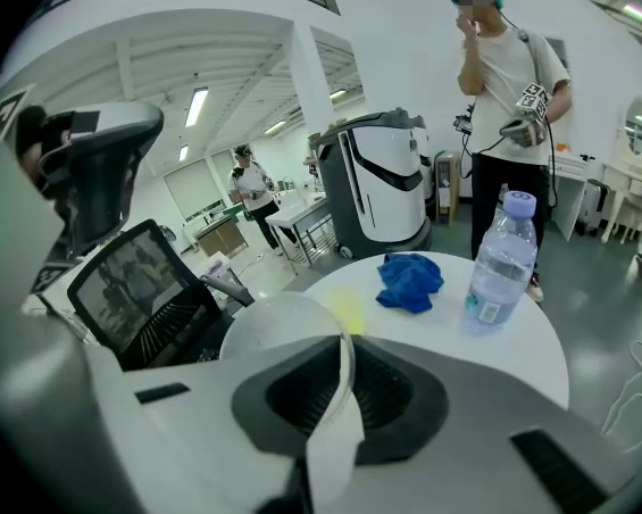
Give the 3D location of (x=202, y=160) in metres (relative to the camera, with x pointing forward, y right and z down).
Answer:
(4.585, -3.891, -3.002)

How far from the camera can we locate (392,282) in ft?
0.959

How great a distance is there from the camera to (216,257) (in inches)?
49.59

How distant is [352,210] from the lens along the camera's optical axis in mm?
1164

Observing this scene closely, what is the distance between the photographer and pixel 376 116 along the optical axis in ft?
2.436

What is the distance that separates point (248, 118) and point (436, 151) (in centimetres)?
455.6

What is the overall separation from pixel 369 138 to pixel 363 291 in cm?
89.1

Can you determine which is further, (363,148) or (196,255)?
(196,255)

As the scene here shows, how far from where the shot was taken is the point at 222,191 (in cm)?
518.9

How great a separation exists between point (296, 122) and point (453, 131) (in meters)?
4.871

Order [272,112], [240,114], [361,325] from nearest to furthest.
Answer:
[361,325], [240,114], [272,112]

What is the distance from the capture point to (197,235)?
2.605 metres

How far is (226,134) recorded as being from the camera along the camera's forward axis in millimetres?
3976

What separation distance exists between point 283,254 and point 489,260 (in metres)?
2.530

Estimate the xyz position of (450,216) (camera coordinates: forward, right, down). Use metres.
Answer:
(1.291, 1.197, -0.375)

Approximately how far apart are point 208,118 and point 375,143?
13.314 ft

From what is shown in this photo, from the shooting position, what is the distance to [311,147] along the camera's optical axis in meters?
1.124

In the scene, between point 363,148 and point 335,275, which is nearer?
point 335,275

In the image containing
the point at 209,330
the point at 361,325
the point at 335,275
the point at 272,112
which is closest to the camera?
the point at 361,325

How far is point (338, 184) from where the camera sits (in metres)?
1.125

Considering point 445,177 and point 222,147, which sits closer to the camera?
point 445,177

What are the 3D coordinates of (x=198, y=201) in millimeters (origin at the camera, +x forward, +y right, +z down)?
(4879, -4013, -1720)

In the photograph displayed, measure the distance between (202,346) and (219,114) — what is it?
14.417 ft
